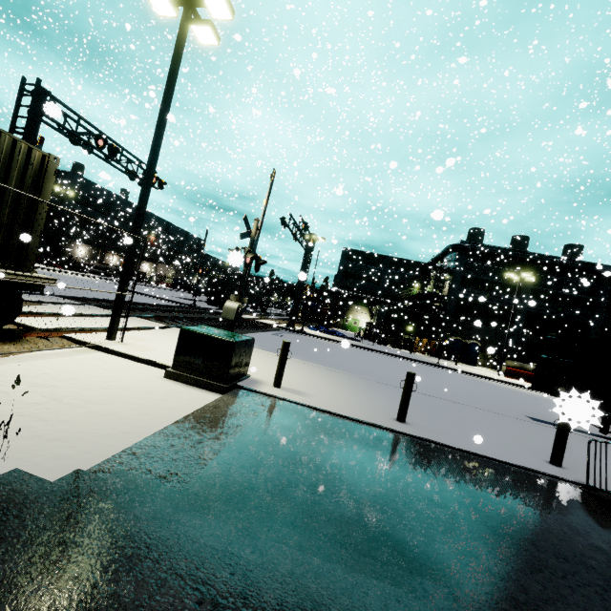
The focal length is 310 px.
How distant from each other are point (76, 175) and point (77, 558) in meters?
62.7

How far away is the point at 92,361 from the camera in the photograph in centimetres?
684

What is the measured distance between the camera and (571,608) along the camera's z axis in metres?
2.77

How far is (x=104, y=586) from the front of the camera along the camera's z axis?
3.62 ft

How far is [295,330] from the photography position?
27.9 m

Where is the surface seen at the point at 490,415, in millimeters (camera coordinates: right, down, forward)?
(6056, 3615, 10016)

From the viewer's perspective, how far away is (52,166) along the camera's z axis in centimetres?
673

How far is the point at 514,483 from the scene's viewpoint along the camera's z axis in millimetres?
5223

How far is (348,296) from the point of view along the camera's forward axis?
55.5m

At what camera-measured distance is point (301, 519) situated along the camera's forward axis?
3.13m

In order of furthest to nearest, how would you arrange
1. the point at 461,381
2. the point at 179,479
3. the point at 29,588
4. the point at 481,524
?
the point at 461,381 > the point at 481,524 > the point at 179,479 > the point at 29,588

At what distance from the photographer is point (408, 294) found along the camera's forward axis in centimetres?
5488

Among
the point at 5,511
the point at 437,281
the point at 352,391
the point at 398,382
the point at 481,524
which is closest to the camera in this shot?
the point at 5,511

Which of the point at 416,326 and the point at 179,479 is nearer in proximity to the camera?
the point at 179,479

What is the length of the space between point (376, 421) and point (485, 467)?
211cm

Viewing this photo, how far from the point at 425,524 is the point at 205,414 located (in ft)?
11.7

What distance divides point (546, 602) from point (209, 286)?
43.0 meters

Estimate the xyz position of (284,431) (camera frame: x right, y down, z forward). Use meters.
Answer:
(-0.36, 2.15, 5.18)

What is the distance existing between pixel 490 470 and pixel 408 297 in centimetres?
4753

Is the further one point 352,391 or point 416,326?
point 416,326

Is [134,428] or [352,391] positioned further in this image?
[352,391]

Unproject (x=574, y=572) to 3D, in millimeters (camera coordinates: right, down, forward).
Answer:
(2886, 2866, 3281)

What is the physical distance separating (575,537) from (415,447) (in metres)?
2.37
